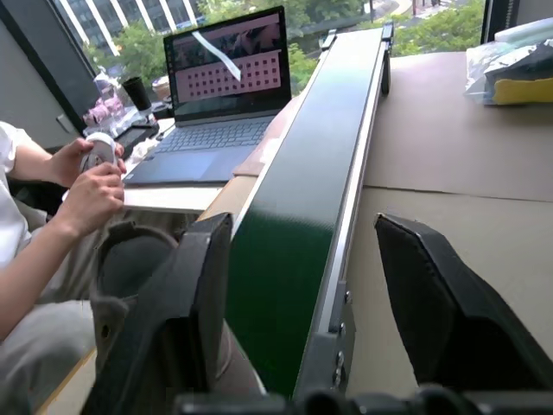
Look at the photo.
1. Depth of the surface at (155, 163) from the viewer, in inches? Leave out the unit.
28.7
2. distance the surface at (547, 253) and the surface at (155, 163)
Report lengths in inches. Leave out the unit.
26.6
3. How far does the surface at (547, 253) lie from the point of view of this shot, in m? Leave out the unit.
0.253
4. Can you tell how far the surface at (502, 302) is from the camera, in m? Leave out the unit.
0.065
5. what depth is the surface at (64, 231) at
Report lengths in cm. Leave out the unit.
52.2
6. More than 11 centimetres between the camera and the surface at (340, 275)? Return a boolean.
True
